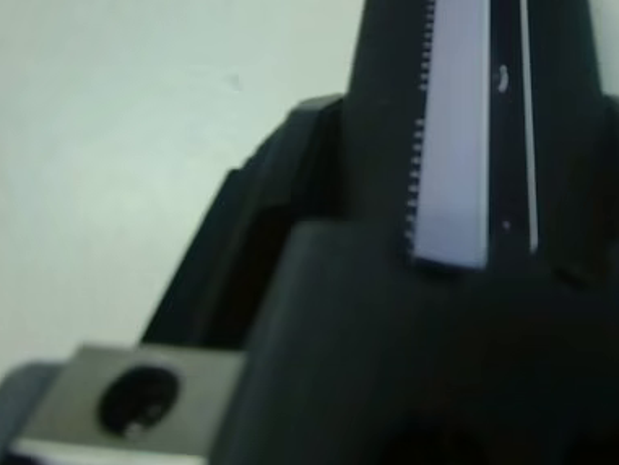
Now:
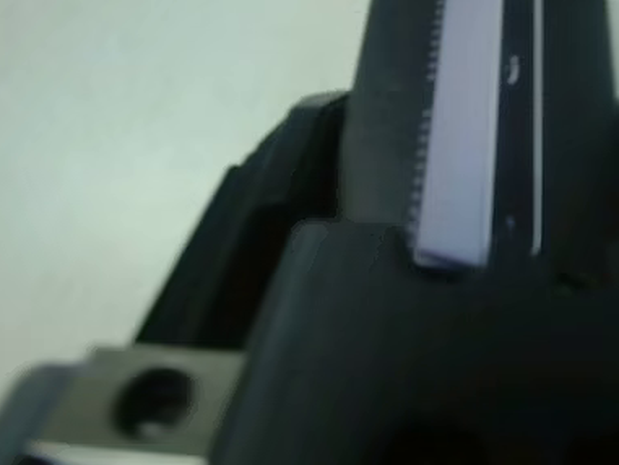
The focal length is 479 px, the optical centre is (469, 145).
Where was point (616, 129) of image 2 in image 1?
on the gripper
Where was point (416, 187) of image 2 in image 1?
moved
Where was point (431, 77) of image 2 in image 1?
moved
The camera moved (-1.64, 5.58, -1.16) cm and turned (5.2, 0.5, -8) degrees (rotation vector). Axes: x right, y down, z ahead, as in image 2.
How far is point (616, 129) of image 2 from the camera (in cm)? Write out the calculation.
Same point in image 1: it moves with the camera, so can't triangulate
Depth ≈ 9.4 cm
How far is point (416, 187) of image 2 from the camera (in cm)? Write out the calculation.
Same point in image 1: it moved, so can't triangulate
Depth ≈ 8.7 cm
